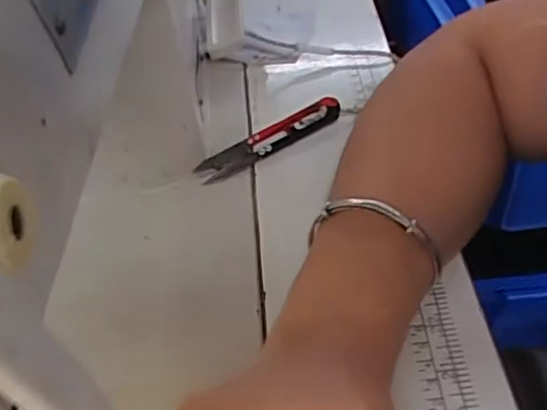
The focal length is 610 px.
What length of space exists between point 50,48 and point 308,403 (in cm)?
12.8

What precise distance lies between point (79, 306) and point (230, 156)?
14.0 cm

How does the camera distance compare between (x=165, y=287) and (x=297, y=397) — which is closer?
(x=297, y=397)

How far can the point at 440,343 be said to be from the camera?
12.06 inches

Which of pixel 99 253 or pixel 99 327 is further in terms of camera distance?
pixel 99 253

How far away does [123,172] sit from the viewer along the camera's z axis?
37.8 centimetres

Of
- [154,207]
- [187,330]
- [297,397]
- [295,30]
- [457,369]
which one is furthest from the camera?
[295,30]

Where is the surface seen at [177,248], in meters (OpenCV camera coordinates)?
(-0.058, 0.026, 0.369)

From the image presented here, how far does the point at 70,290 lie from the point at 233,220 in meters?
0.103

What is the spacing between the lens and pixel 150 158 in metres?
0.381

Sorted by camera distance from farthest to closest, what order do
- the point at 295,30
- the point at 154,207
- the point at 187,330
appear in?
the point at 295,30, the point at 154,207, the point at 187,330

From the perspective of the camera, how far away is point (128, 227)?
1.220ft

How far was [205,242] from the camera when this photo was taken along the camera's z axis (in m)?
0.371

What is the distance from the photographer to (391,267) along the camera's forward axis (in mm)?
276

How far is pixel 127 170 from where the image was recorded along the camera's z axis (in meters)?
0.378

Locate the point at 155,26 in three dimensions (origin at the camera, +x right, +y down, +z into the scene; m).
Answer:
(-0.063, -0.094, 0.328)

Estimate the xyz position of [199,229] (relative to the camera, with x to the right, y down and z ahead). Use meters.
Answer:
(-0.046, 0.015, 0.377)

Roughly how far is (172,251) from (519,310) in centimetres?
64.6

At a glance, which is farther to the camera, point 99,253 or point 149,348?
point 99,253

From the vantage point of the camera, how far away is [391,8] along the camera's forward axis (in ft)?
2.726

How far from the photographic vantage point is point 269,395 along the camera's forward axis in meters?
0.197

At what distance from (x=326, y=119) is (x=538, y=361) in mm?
263

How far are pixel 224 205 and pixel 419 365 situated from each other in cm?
15.5
